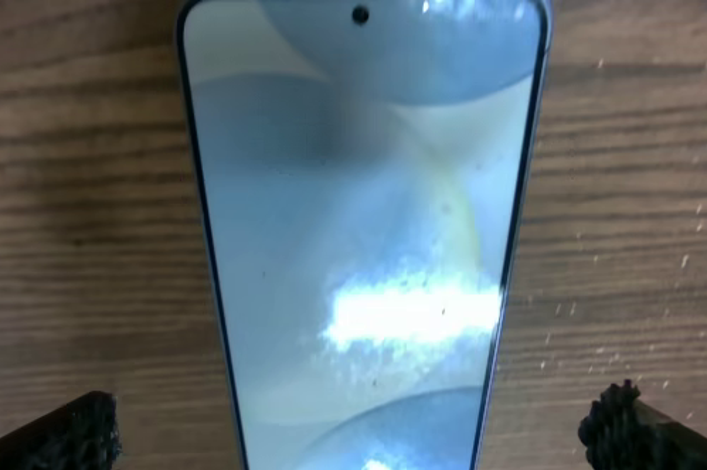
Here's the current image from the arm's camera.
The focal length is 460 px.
how far till the fingertips are even with the phone at pixel 362,99
In cm, please.

2.7

The phone at pixel 362,99 is the target. How far do I shift sideways and vertically to align? In cm, please. Use signs: + is right and down.

(0.5, -6.0)

